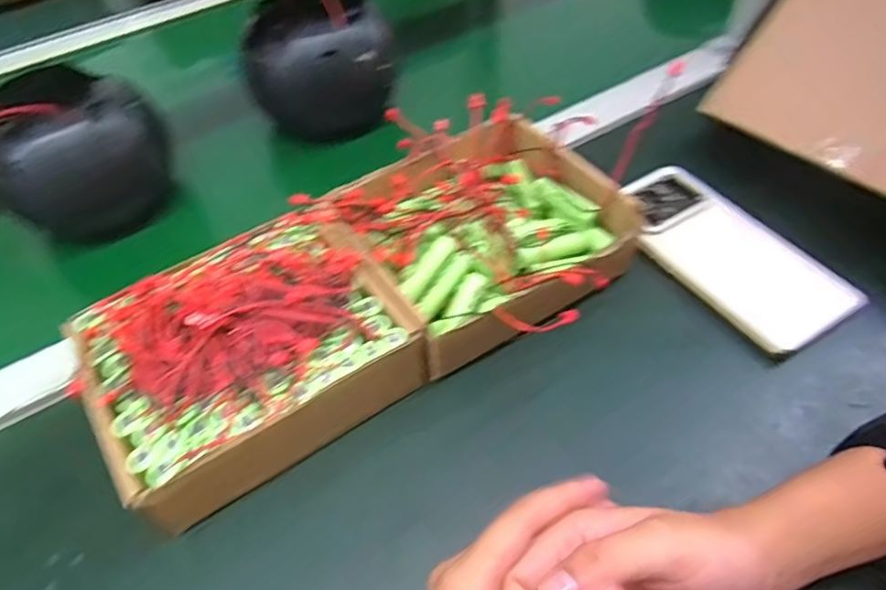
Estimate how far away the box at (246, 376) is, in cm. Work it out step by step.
Opposite edges: (103, 458), (388, 286)
Actual span parallel to the image plane: about 19.6 cm
Apparent span = sqrt((388 - 103)^2 + (458 - 286)^2) = 333 px
Focal length: about 580 px
Distance = focal length * actual span / apparent span = 580 * 19.6 / 333 = 34.1 cm
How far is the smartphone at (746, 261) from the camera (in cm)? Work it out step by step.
Opposite edges: (624, 188), (828, 330)
Actual span parallel to the image plane: about 17.3 cm
Apparent span = sqrt((828 - 624)^2 + (330 - 188)^2) = 249 px
Distance = focal length * actual span / apparent span = 580 * 17.3 / 249 = 40.3 cm
